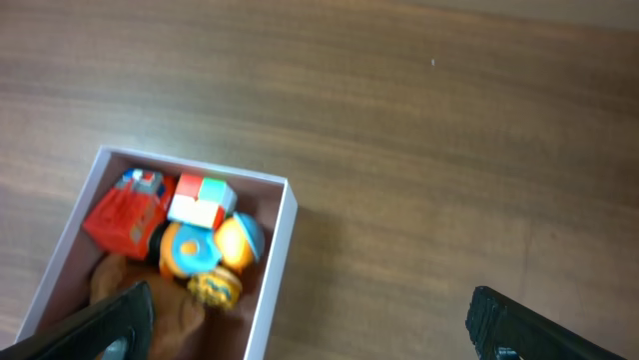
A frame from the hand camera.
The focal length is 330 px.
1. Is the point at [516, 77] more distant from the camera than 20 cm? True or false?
True
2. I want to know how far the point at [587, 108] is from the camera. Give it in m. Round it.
0.40 m
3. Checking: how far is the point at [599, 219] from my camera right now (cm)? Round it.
36 cm
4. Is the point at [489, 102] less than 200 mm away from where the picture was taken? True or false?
False
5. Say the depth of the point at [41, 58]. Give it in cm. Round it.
47 cm
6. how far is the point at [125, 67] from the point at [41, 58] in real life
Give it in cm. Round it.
13 cm
